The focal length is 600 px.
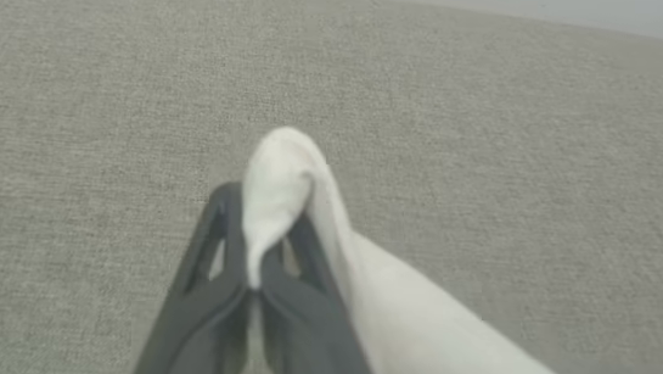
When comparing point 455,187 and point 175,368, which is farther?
point 455,187

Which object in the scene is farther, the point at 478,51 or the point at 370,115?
the point at 478,51

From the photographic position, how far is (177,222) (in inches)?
7.95

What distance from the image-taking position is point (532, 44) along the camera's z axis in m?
0.356

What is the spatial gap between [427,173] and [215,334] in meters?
0.181

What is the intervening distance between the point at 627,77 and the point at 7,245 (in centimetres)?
32.3

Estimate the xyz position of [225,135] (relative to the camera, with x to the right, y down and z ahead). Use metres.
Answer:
(-0.043, -0.021, 0.239)

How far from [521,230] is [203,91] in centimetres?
14.2

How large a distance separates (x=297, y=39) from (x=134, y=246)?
16.2 cm

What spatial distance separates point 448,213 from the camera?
0.755ft

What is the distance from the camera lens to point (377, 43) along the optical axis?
32.7cm

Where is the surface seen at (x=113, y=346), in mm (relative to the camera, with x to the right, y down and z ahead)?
(-61, 45, 166)

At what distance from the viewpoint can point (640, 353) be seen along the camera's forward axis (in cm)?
20.3

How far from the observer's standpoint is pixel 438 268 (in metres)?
0.210

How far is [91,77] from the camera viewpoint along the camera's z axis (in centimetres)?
25.2

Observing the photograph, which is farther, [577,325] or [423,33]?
[423,33]

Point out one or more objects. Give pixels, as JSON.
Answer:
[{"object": "white sleeve", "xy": [276, 193]}]

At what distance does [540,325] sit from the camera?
203 millimetres
